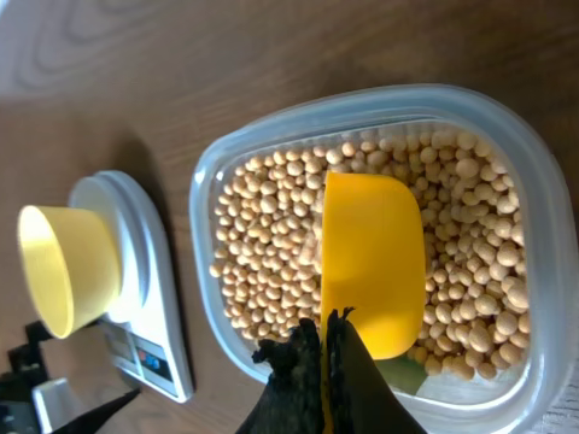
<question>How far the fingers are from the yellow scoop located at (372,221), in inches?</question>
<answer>1.8 inches</answer>
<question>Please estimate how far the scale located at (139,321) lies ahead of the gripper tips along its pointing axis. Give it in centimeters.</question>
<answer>22.5 centimeters</answer>
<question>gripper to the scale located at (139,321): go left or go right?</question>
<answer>Left</answer>
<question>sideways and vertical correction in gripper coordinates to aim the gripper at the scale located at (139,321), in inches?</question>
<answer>6.6 inches to the left, then 7.0 inches down</answer>
